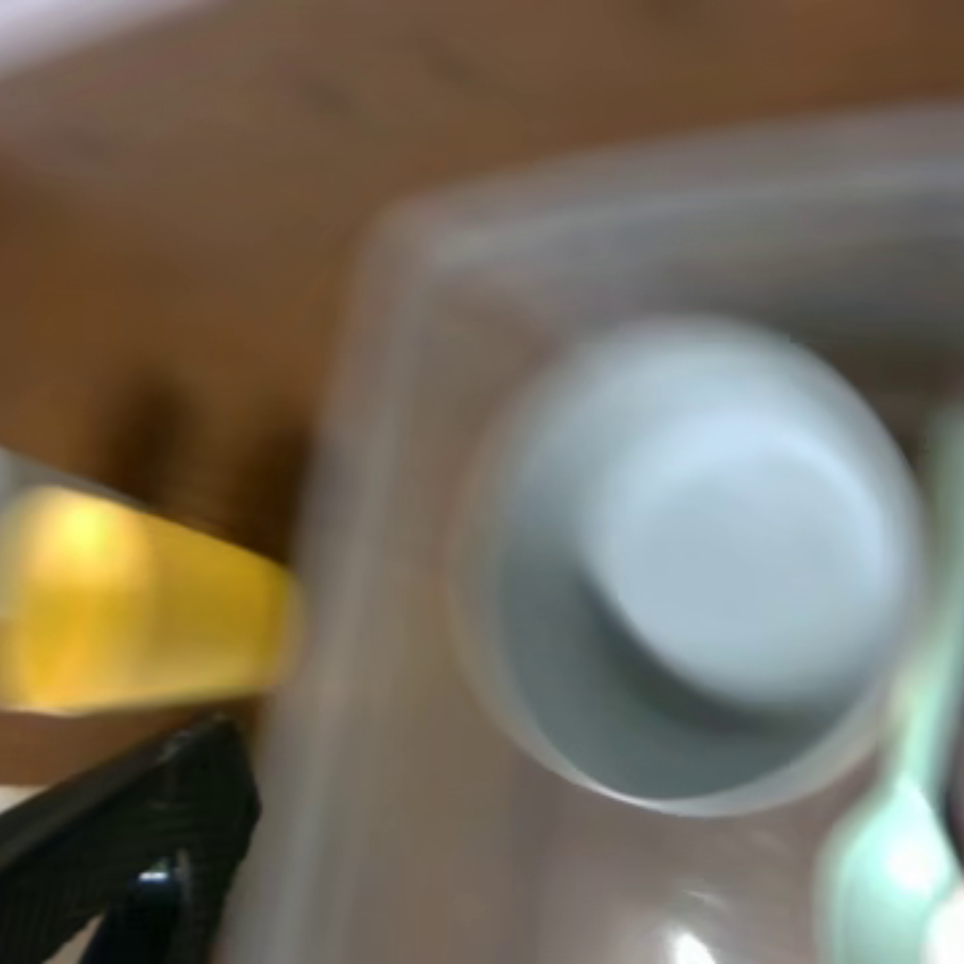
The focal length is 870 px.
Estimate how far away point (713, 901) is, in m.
0.265
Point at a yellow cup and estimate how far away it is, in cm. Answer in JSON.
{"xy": [132, 625], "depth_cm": 29.7}
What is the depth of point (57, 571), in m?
0.319
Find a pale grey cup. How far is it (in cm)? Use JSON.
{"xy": [686, 590], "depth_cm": 27.5}
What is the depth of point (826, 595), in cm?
25.4
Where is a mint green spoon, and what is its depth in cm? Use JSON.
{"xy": [890, 858], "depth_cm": 23.2}
